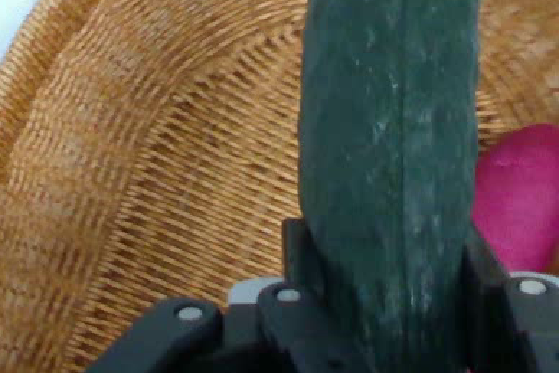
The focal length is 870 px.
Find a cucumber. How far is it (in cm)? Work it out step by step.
Location: (395, 81)
Edge pixels: (301, 101), (474, 111)
Apparent span = √((474 − 301)² + (111 − 101)²) = 173 px
Actual span ≈ 3.3 cm
Depth = focal length × actual span / apparent span = 870 × 3.3 / 173 = 16.6 cm
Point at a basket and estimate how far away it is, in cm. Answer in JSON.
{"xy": [105, 198], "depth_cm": 38.5}
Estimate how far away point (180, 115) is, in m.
0.393
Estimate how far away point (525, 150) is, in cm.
33.9
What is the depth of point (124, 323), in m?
0.384
